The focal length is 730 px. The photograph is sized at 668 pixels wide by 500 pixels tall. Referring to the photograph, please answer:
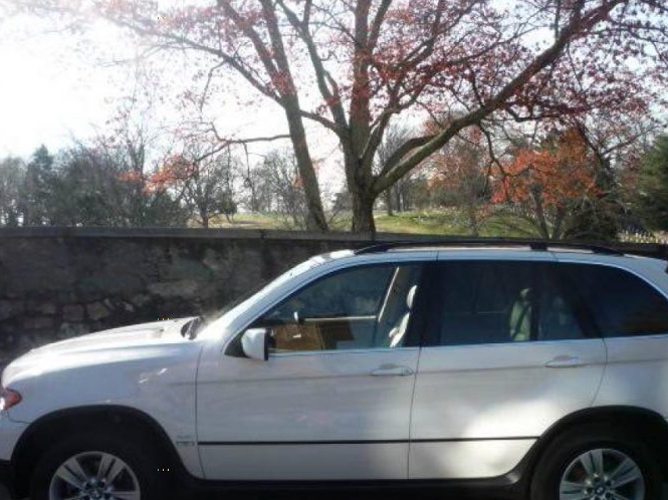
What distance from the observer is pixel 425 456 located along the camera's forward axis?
3.92m

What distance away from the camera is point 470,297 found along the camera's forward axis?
13.7 feet

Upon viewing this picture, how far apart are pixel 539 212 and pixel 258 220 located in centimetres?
872

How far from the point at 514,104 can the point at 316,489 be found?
271 inches

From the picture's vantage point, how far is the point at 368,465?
393 centimetres

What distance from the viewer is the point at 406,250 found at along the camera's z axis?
4434 millimetres

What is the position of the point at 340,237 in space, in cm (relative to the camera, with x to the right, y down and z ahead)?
(6, -13, 768)

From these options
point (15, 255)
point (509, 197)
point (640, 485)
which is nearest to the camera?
point (640, 485)

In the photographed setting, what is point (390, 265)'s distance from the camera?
4.29m

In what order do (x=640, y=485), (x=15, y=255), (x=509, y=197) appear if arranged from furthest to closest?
(x=509, y=197)
(x=15, y=255)
(x=640, y=485)

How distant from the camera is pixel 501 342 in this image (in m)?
4.02

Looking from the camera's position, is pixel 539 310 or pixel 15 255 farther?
pixel 15 255

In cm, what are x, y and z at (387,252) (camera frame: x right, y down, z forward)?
(32, 2, 438)

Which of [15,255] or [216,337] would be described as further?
[15,255]

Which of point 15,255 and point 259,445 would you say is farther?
point 15,255

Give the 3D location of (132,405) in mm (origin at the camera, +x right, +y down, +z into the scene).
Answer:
(-1076, 829, 3920)

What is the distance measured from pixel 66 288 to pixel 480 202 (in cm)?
1878

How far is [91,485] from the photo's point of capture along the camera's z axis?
397 cm

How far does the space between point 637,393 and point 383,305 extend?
1.54 m

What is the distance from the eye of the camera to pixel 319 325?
432 cm

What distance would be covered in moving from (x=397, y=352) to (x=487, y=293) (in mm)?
651

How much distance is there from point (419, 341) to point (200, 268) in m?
4.18

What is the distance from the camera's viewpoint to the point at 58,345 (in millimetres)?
4578
